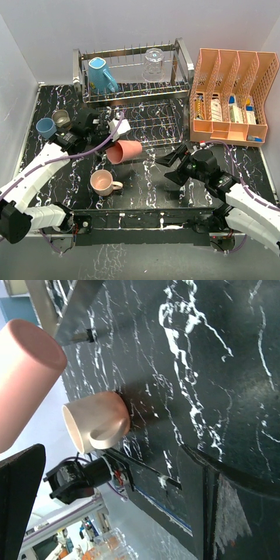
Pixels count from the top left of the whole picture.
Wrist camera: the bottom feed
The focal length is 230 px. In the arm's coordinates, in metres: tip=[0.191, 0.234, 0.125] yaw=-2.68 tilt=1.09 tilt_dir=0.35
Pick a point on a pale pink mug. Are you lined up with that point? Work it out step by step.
Pale pink mug: at (97, 426)
Spot straight below the gripper: (230, 399)
Offset right in the image ≈ -0.142 m
Offset up in the image ≈ -0.130 m
Image right, in the arm's axes = (cos(yaw), sin(yaw)) = (cos(-2.68), sin(-2.68)) = (-0.895, -0.445)
Image up, in the arm's axes = (-sin(yaw), cos(yaw)) = (0.445, -0.895)
Move = offset right × image right + offset up × image up = -0.142 × (-0.895, -0.445) + (-0.130) × (0.445, -0.895) = (0.069, 0.180) m
New position = tip + move = (0.191, 0.234) + (0.069, 0.180) = (0.260, 0.414) m
Distance to move = √(0.069² + 0.180²) = 0.193 m
Lined up (within 0.02 m)? 0.193 ≥ 0.02, so no
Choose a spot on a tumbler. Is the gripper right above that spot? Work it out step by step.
Tumbler: at (1, 391)
Spot straight below the gripper: (230, 399)
Offset right in the image ≈ -0.107 m
Offset up in the image ≈ -0.006 m, ignoring height (the point only appears above the landing spot because of the viewpoint)
Image right, in the arm's axes = (cos(yaw), sin(yaw)) = (cos(-2.68), sin(-2.68)) = (-0.895, -0.445)
Image up, in the arm's axes = (-sin(yaw), cos(yaw)) = (0.445, -0.895)
Move = offset right × image right + offset up × image up = -0.107 × (-0.895, -0.445) + (-0.006) × (0.445, -0.895) = (0.093, 0.053) m
New position = tip + move = (0.191, 0.234) + (0.093, 0.053) = (0.284, 0.287) m
Distance to move = √(0.093² + 0.053²) = 0.107 m
Lined up (within 0.02 m)? 0.107 ≥ 0.02, so no
